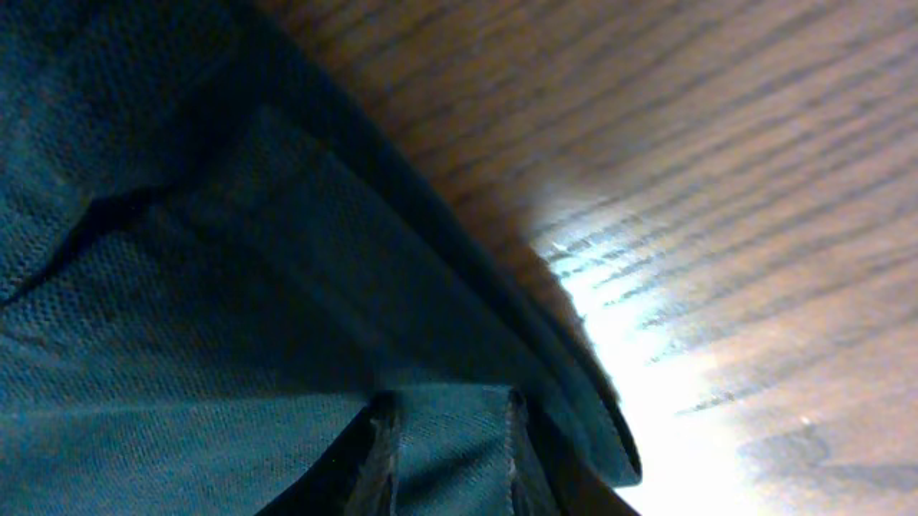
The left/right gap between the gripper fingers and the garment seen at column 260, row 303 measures 3.5 cm to the left.
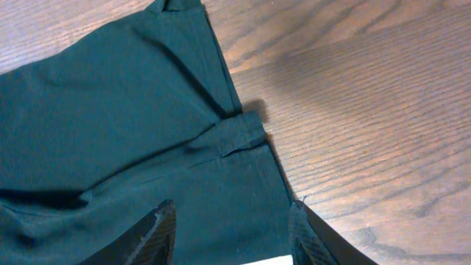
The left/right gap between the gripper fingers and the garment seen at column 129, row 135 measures 11.8 cm to the left.
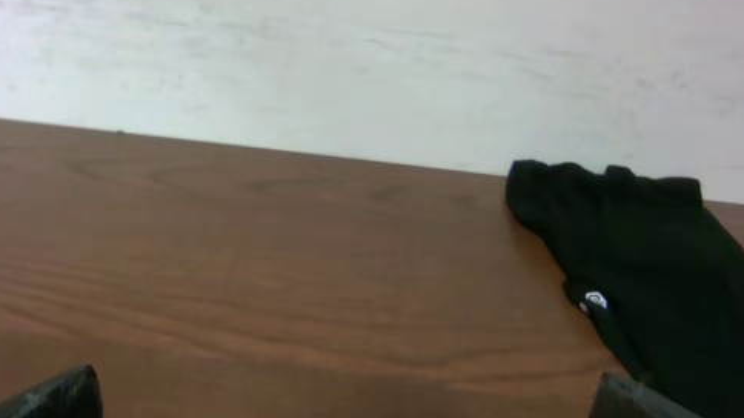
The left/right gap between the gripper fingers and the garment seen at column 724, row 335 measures 28.1 cm to the right.
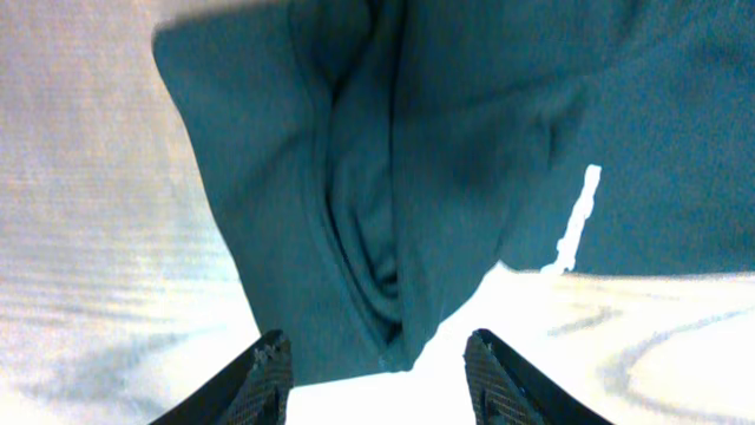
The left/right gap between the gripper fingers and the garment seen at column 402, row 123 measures 1.1 cm to the right.
